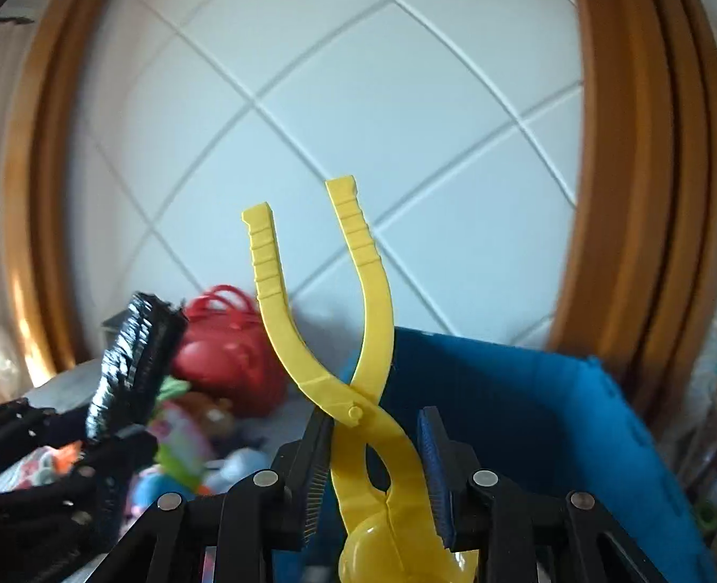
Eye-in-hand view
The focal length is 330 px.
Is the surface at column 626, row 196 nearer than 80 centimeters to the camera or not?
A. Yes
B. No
A
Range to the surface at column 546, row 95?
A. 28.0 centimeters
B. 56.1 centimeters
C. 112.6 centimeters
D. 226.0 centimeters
B
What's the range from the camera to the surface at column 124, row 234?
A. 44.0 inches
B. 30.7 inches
B
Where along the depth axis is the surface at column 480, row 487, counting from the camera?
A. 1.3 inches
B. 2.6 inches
B
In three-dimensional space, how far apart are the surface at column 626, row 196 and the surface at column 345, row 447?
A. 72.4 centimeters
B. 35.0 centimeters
A
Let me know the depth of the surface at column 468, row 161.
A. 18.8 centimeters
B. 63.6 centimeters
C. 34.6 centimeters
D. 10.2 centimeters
B
